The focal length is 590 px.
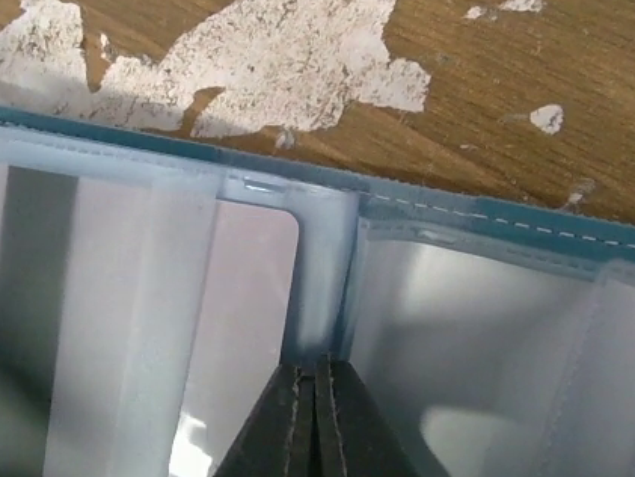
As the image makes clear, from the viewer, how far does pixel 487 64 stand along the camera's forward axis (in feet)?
0.292

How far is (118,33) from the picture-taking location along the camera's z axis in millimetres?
107

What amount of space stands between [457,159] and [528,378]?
1.33 inches

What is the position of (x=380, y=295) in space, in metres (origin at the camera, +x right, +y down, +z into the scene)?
(0.010, 0.008, 0.091)

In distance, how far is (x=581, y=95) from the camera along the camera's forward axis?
8.6 cm

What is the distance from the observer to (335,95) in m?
0.096

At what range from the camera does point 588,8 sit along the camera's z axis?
0.084m

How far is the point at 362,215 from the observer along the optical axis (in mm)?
91

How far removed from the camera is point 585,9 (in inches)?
3.32

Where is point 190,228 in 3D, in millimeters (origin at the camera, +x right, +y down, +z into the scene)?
(-20, -2, 92)

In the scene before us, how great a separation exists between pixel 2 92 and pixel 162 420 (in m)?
0.073

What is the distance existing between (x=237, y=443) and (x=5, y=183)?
60mm

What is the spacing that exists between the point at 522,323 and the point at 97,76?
0.086 m

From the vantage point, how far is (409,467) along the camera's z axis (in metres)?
0.064

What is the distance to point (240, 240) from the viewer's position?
0.091 meters

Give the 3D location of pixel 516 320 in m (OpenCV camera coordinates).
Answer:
(0.028, 0.012, 0.085)

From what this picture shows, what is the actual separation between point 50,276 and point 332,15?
0.208 feet

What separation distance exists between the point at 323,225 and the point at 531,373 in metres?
0.037
